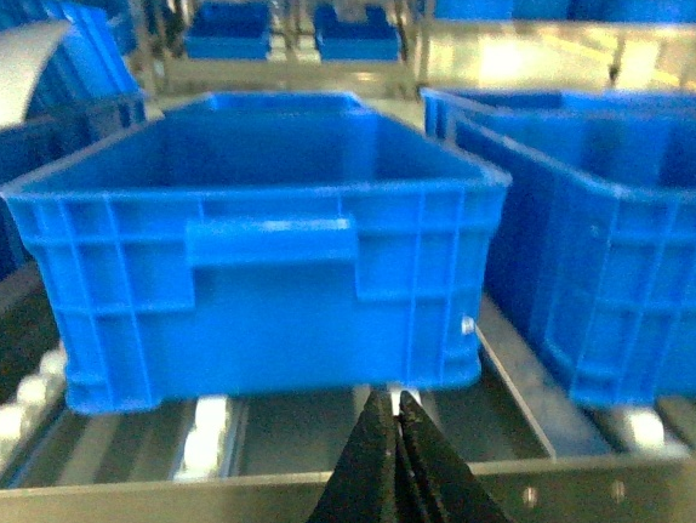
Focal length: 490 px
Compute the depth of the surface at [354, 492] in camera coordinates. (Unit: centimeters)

About 6.8 cm.

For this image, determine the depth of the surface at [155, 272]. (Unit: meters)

It's 0.306 m away.

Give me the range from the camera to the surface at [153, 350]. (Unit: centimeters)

Approximately 33.3 cm.

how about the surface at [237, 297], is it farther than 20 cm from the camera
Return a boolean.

True

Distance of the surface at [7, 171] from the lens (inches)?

Looks like 21.3 in.

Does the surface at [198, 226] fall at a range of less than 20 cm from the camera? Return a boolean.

False

